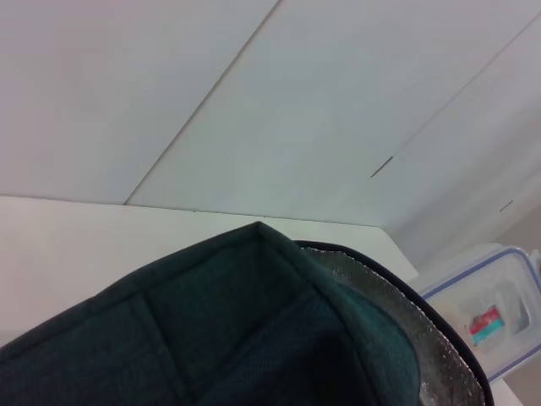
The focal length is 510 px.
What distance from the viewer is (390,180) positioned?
2.538 feet

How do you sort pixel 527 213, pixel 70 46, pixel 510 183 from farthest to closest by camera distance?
1. pixel 527 213
2. pixel 510 183
3. pixel 70 46

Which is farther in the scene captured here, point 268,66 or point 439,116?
point 439,116

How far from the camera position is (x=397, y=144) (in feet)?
2.253

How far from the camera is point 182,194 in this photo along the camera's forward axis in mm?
539

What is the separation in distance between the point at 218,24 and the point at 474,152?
0.608m

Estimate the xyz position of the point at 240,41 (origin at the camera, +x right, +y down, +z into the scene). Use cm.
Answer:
(-1.9, -12.8, 40.4)

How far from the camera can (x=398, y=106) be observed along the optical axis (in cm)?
60.8

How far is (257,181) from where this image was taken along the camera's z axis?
0.590 m

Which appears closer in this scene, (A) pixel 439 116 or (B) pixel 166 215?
(B) pixel 166 215

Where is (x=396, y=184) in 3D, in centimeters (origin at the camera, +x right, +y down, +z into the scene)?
(20.2, -3.2, 79.8)

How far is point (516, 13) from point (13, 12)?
51.0cm

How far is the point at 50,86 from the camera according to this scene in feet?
1.170

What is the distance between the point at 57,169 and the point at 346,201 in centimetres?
44.6

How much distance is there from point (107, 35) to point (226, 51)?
9.6cm

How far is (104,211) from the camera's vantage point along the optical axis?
48.7 centimetres

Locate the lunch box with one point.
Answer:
[494, 317]

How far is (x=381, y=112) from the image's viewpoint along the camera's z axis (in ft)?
1.961
